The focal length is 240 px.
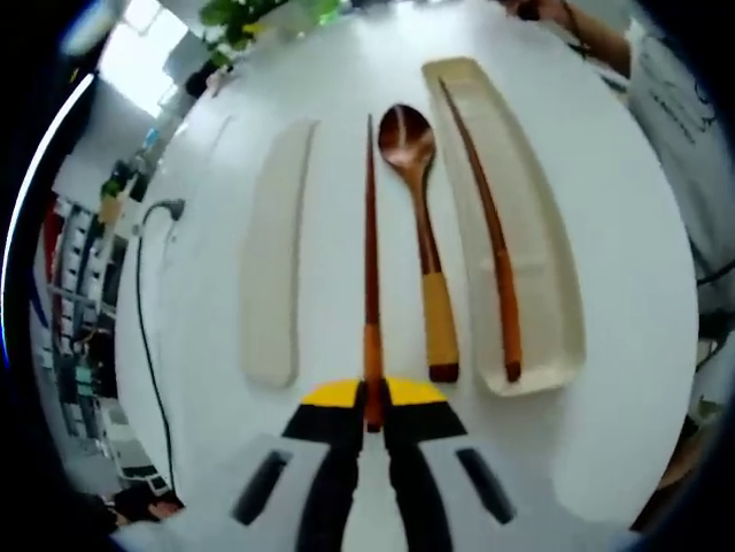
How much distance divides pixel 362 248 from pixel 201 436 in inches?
10.46

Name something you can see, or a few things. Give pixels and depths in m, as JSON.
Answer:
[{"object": "beige cutlery case tray", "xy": [549, 276], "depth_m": 0.102}, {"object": "dark brown wooden chopstick", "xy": [370, 247], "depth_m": 0.145}, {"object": "brown wooden spoon", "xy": [420, 216], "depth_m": 0.129}]

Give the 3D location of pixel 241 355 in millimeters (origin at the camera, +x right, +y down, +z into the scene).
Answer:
(-105, 65, 162)

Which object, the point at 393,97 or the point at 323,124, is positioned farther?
the point at 323,124

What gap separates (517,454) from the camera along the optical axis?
0.084 metres

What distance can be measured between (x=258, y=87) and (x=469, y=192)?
1.509 ft

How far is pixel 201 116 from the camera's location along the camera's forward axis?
1.521 feet

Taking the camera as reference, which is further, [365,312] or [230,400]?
[230,400]

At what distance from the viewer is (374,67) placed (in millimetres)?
204

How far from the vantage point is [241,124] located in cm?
28.2

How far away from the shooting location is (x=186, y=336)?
0.201 m

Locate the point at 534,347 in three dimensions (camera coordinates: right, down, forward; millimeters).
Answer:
(80, 37, 97)

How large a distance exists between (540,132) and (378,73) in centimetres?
18.4

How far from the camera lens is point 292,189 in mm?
183

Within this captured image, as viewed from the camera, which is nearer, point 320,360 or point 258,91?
point 320,360

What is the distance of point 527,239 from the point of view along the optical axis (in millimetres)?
110

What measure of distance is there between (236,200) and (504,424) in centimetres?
29.2

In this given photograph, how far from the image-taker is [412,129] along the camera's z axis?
14.2cm
